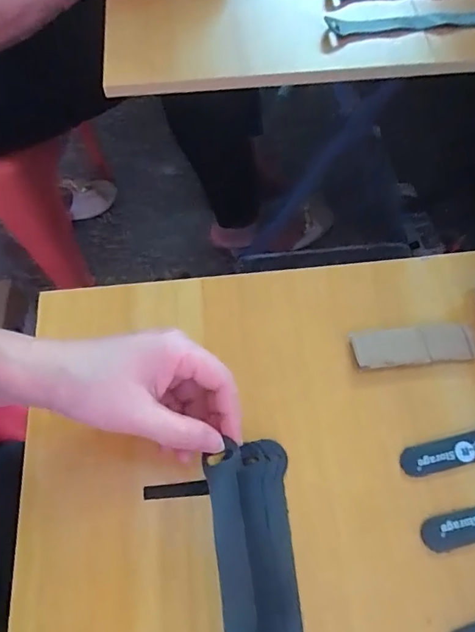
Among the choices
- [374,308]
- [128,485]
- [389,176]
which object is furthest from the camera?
[389,176]

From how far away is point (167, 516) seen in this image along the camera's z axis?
298 millimetres

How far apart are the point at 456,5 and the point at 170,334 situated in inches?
19.80

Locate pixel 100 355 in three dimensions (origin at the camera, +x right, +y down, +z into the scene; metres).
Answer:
(-0.075, 0.022, 0.268)

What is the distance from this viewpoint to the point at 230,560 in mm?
268

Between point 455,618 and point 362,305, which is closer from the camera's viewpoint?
point 455,618

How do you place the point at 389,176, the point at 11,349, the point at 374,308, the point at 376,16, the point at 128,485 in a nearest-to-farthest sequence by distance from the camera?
the point at 11,349, the point at 128,485, the point at 374,308, the point at 376,16, the point at 389,176

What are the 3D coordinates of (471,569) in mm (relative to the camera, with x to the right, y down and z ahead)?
(140, 153, 280)

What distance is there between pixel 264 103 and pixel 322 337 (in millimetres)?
727

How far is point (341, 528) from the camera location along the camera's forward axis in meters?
0.29

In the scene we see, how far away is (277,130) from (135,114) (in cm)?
28.9

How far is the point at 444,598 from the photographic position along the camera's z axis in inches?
10.74

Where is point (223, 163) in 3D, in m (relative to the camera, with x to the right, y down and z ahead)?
(-0.029, -0.324, 1.032)

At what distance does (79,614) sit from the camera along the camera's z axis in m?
0.27

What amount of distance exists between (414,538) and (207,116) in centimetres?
88.5

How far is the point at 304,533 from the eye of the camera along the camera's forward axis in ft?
0.96

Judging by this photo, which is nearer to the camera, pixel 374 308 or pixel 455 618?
pixel 455 618

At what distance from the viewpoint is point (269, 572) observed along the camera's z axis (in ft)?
0.90

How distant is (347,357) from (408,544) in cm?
12.7

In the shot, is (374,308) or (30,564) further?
(374,308)

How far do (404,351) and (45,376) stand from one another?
238 millimetres

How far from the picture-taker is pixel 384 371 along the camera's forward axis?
34.0cm

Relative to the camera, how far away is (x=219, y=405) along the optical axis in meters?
0.28
